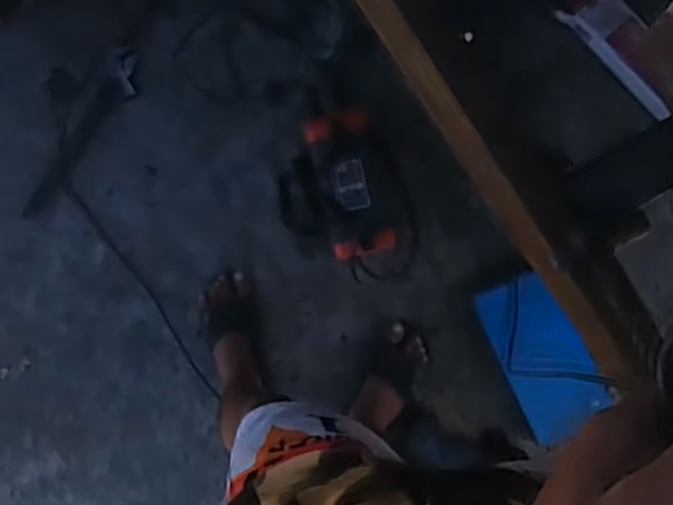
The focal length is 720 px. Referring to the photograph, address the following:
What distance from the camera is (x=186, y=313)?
1.340 meters

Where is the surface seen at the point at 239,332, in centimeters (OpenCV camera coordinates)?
(-17.3, 14.3, 127.7)

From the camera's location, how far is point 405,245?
1311 mm

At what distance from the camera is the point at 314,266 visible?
4.388 ft

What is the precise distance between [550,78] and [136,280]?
2.754 ft

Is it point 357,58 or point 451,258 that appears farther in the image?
point 451,258

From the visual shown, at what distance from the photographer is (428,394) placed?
52.30 inches

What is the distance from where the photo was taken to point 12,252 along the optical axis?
131.7 centimetres

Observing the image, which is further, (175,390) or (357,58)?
(175,390)

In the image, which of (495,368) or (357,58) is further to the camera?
(495,368)

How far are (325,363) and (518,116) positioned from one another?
22.62 inches

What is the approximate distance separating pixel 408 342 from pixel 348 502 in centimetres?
83.7

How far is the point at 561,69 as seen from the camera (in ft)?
4.384

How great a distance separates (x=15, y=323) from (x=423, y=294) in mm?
780

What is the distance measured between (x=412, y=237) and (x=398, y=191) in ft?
0.291

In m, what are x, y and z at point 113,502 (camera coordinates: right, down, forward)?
(-0.436, 0.488, 1.373)

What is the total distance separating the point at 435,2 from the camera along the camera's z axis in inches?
52.02

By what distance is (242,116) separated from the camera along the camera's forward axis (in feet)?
4.352

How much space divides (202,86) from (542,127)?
62.5 cm

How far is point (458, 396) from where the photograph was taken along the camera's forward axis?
1.345 metres

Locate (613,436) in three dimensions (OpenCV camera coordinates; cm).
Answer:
(11.2, 7.5, 29.8)
